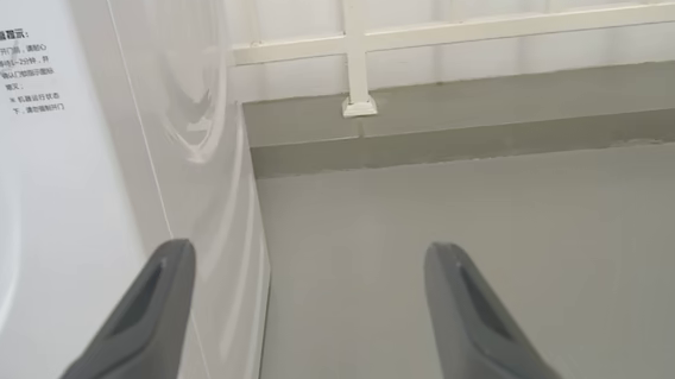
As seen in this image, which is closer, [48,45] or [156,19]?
[48,45]

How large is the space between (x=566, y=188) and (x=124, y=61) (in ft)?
2.977

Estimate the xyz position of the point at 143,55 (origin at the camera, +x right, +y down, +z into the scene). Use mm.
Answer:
(-132, -90, 385)

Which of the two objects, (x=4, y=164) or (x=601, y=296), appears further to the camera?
(x=601, y=296)

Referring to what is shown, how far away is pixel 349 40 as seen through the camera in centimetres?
122.0

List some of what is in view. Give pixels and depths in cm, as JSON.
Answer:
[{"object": "white washing machine", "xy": [56, 237], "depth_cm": 34.9}]

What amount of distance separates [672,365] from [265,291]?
52.8cm

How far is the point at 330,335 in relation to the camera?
2.613ft

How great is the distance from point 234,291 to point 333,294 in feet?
0.938

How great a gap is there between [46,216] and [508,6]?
1.124m

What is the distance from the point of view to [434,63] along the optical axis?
1.394m

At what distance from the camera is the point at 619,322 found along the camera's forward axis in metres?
0.779

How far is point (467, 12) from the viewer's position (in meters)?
1.257

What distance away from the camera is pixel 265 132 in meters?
1.246

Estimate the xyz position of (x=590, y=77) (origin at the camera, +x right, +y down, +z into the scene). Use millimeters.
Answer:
(558, -249, 1356)

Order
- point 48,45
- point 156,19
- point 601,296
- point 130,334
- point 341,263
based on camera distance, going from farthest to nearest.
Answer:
1. point 341,263
2. point 601,296
3. point 156,19
4. point 48,45
5. point 130,334

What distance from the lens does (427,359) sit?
74.6 centimetres

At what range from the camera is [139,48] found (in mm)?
382
